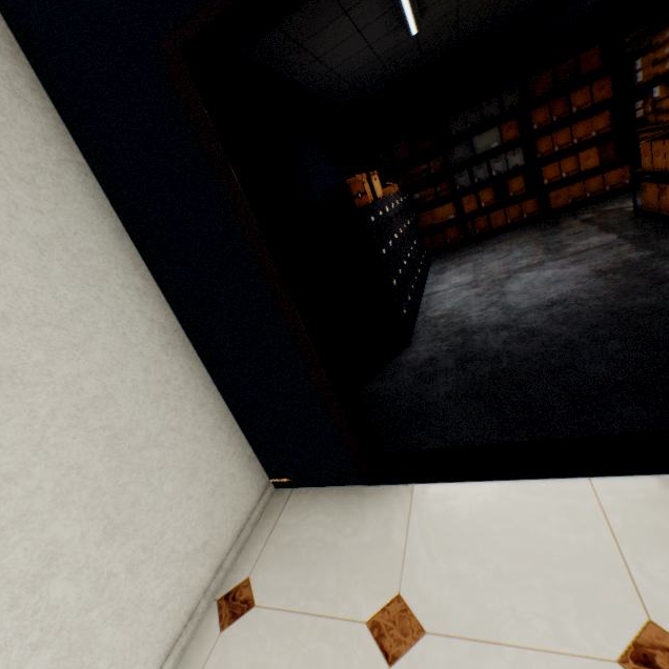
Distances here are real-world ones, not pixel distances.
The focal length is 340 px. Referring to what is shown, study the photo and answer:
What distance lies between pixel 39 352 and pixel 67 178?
771 mm

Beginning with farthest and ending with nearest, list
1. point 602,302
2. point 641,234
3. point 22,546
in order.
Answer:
point 641,234
point 602,302
point 22,546

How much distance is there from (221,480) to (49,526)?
2.48 ft

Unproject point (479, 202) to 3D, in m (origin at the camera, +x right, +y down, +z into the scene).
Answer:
(2.53, -2.30, 5.89)

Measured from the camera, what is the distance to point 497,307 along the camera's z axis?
3.26m

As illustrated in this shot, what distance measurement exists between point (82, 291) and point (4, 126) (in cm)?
66

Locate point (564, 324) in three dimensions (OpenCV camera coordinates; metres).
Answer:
(1.73, -0.07, 2.53)

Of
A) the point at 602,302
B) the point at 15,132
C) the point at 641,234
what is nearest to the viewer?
the point at 15,132

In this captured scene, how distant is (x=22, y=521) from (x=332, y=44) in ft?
14.8

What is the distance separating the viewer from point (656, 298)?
2.38 meters

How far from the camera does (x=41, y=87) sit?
1423 millimetres

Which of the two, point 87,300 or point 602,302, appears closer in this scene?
point 87,300

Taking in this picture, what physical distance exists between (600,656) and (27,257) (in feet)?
7.33

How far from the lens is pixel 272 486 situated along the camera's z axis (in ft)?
6.88

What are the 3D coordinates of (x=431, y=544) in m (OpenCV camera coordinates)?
(0.41, 0.88, 1.41)

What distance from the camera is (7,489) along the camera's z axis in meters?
1.05

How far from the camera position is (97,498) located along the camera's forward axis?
4.13 ft

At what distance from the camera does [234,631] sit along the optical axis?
139cm

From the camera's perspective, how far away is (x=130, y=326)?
5.02ft

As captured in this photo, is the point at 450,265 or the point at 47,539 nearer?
the point at 47,539

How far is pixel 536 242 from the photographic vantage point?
468 cm

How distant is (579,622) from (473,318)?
8.28 feet

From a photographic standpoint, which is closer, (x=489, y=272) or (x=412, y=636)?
(x=412, y=636)
